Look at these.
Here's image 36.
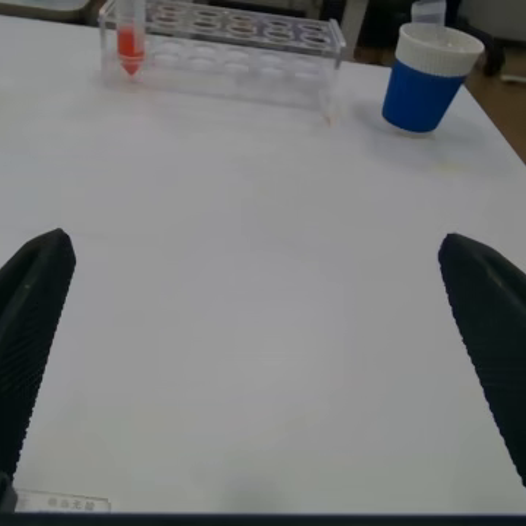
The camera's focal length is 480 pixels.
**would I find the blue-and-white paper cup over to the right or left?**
right

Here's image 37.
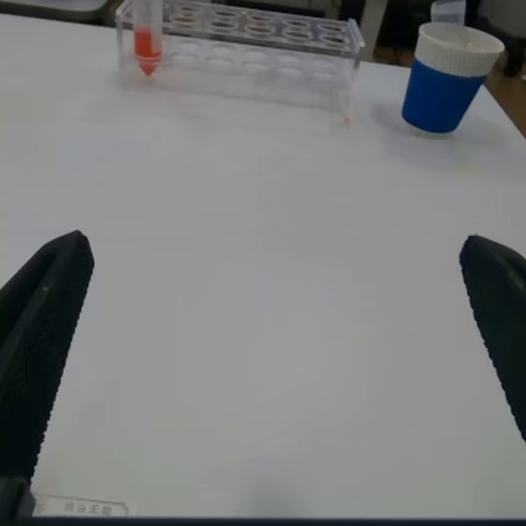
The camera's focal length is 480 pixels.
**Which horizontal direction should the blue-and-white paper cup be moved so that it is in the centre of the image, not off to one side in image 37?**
left

